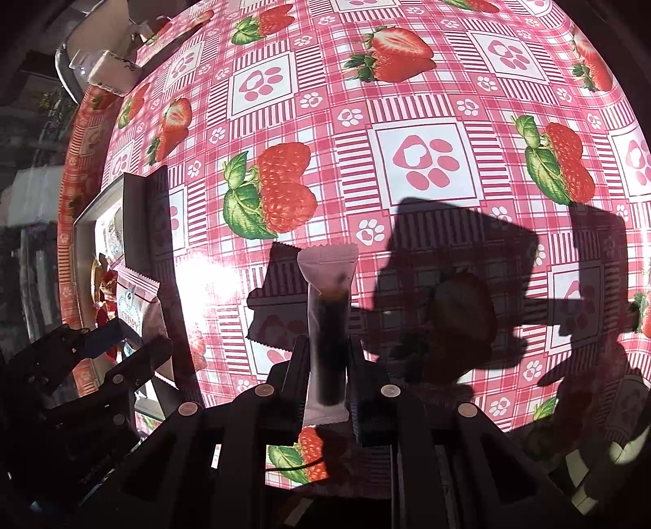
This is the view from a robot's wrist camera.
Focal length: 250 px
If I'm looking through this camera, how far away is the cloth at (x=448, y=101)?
0.155 m
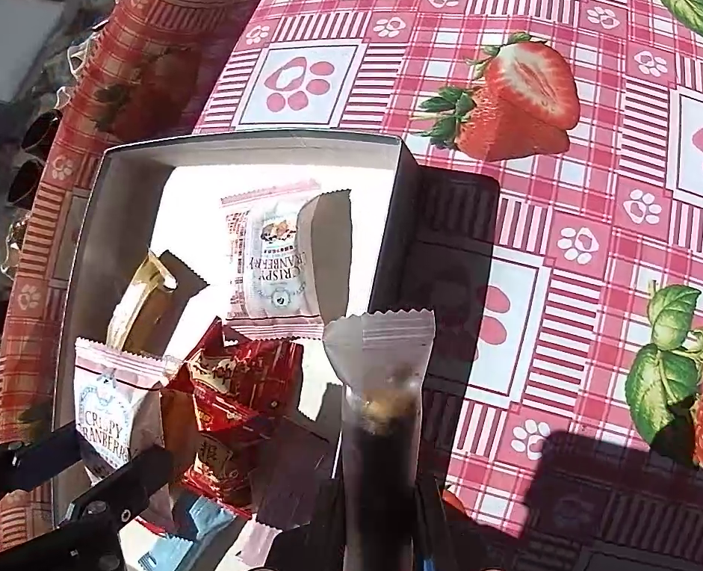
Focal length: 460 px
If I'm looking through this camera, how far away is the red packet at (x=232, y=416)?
0.216 m
